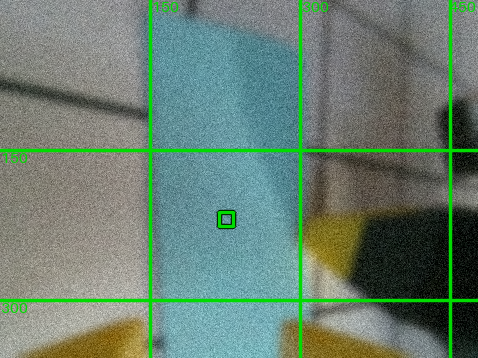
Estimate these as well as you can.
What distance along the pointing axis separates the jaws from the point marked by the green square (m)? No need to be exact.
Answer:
Approximately 0.09 m.
